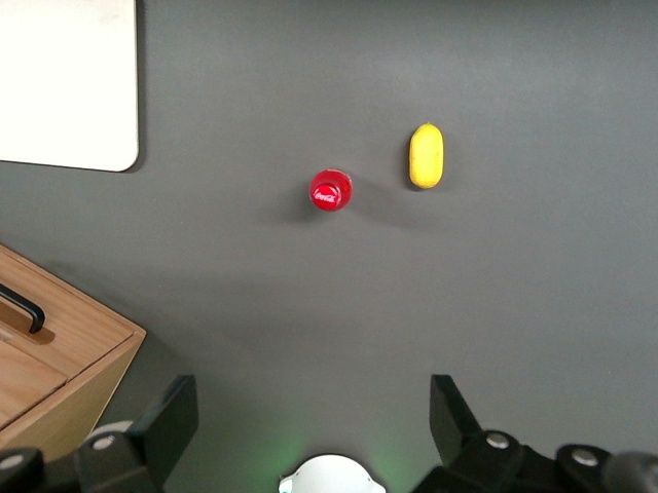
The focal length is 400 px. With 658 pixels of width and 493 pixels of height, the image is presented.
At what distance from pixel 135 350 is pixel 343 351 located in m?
0.329

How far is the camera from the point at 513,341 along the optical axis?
24.48 inches

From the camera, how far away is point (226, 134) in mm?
567

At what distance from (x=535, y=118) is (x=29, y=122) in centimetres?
72.5

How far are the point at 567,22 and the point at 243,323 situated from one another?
0.629 m

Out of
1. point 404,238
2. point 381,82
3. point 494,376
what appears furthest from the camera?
point 494,376

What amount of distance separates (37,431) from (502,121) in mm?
686

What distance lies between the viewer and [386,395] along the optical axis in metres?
0.649

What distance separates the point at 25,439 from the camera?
41.3cm

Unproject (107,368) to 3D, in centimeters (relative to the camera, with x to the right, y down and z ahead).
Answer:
(-30.4, 16.3, 52.8)

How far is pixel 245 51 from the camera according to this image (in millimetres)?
543

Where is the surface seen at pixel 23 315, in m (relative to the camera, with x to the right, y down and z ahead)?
(-0.387, 0.086, 0.489)

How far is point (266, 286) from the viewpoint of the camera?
0.614 m

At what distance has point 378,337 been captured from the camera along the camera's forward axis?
627 millimetres

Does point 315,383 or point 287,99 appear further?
point 315,383

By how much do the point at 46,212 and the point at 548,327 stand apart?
794mm

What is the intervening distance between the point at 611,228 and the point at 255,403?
61.7 cm

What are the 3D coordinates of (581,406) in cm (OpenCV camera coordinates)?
(40.6, 26.2, 64.3)

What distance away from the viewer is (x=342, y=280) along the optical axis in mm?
609

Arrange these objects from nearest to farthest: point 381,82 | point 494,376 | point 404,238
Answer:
point 381,82 < point 404,238 < point 494,376

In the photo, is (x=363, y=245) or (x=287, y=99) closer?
(x=287, y=99)

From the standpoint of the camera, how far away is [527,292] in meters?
0.603

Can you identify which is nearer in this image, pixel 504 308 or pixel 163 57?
pixel 163 57
